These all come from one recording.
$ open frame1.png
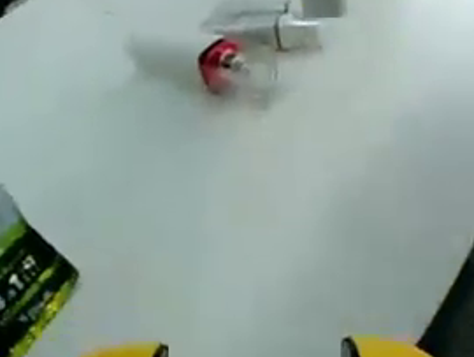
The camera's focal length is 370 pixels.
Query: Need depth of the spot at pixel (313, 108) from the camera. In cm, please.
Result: Approx. 26.8 cm
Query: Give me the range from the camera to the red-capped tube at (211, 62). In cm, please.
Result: Approx. 28.4 cm
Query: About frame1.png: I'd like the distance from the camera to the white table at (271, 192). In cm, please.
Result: Approx. 22.6 cm
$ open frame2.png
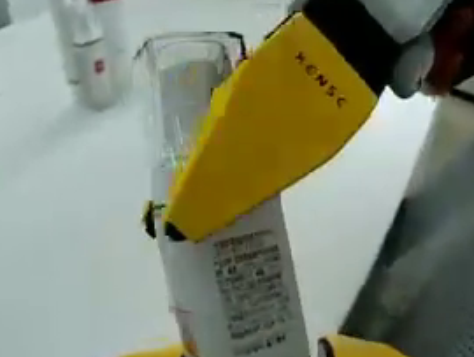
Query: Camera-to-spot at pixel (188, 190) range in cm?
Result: Approx. 6.7 cm
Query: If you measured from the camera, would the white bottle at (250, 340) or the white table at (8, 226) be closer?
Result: The white bottle
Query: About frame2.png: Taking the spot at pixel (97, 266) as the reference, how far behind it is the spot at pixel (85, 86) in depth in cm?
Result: Approx. 16.2 cm
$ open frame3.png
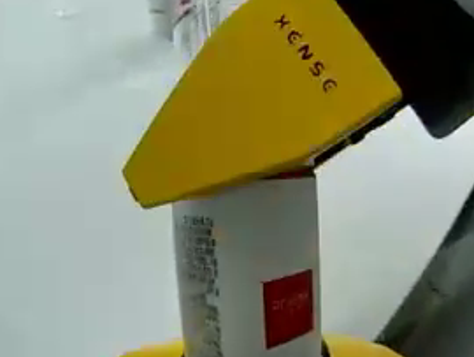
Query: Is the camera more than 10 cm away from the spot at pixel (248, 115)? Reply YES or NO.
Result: NO
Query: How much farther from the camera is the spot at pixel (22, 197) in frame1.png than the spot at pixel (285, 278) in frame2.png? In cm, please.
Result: 19.9 cm
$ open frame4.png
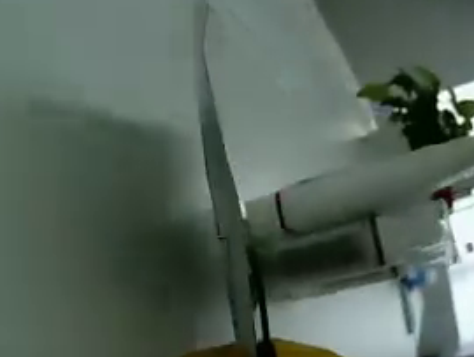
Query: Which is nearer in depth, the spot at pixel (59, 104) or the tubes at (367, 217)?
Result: The spot at pixel (59, 104)
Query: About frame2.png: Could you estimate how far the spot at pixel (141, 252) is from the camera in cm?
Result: Approx. 24.3 cm
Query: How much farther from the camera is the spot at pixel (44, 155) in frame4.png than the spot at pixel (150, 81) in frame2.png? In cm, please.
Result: 3.9 cm
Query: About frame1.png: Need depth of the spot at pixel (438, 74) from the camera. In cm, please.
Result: Approx. 26.3 cm
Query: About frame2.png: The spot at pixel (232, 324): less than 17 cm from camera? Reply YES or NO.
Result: YES
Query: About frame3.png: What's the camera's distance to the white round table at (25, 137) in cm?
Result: Approx. 28.5 cm
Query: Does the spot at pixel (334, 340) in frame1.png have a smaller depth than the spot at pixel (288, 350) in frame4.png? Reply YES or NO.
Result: NO
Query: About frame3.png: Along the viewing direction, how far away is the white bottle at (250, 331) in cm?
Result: Approx. 7.9 cm
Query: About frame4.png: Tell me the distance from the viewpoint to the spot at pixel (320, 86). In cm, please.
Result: Approx. 65.2 cm
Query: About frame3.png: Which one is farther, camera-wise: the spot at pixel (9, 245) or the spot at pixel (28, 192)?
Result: The spot at pixel (28, 192)
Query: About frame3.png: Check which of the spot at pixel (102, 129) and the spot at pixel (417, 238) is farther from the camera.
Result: The spot at pixel (102, 129)
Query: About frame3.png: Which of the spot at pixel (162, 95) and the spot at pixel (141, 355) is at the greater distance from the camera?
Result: The spot at pixel (162, 95)
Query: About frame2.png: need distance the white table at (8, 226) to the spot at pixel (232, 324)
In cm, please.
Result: Approx. 26.1 cm
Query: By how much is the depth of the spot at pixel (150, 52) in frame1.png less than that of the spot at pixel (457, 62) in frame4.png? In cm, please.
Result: 182.0 cm
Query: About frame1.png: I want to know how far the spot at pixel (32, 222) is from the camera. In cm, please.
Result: Approx. 25.9 cm
